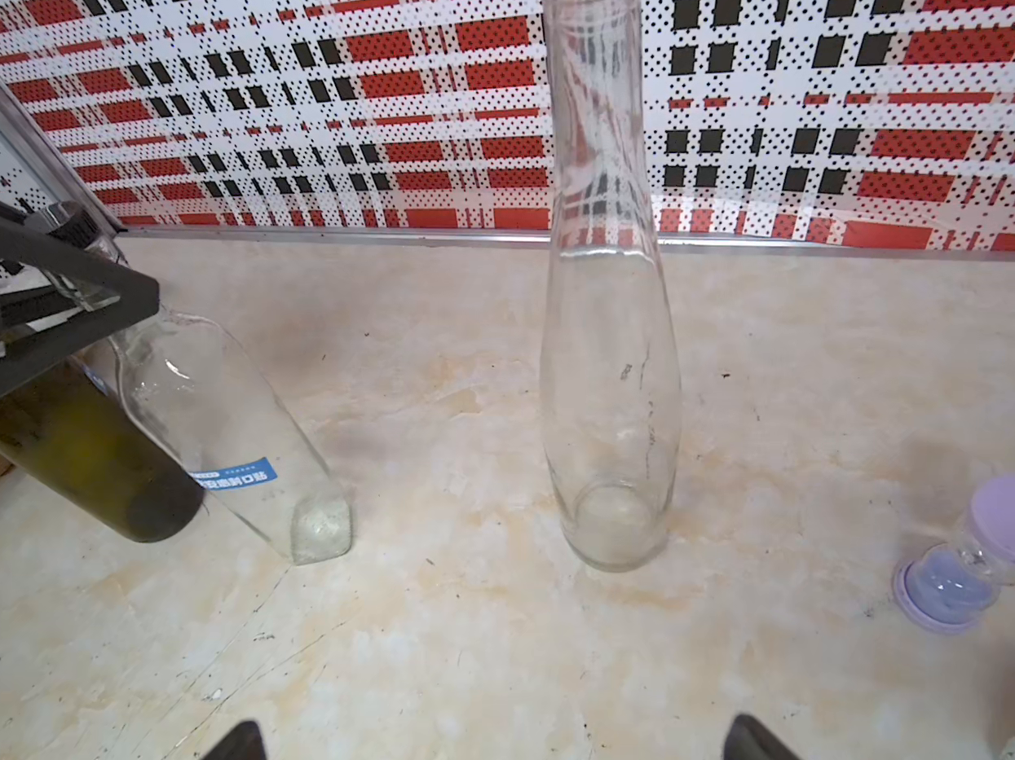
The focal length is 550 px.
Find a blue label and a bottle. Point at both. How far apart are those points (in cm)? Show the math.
Blue label: at (256, 472), depth ~ 35.0 cm
Bottle: at (609, 346), depth ~ 23.1 cm
Difference in the image plane ~ 20.6 cm
Depth difference = 35.0 - 23.1 = 11.9 cm
Total distance = sqrt(difference in the image plane**2 + depth difference**2) = sqrt(20.6**2 + 11.9**2) = 23.8 cm
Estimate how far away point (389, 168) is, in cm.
63.8
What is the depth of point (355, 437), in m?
0.491
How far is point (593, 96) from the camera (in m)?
0.162
